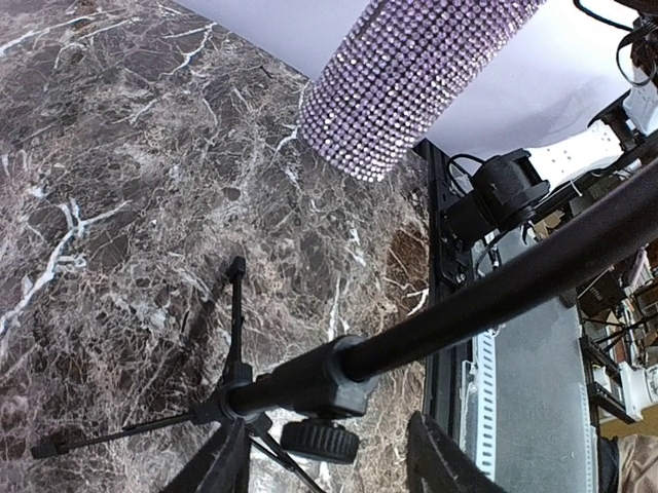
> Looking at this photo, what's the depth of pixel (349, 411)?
8.7 centimetres
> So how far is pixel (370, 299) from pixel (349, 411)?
25.0 centimetres
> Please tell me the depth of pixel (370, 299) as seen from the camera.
33.3 centimetres
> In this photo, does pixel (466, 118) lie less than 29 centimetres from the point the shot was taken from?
no
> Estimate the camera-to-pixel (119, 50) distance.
31.2 centimetres
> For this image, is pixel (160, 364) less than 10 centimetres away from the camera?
no
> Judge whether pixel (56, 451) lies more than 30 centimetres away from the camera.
no
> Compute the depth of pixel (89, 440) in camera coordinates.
15.3 centimetres
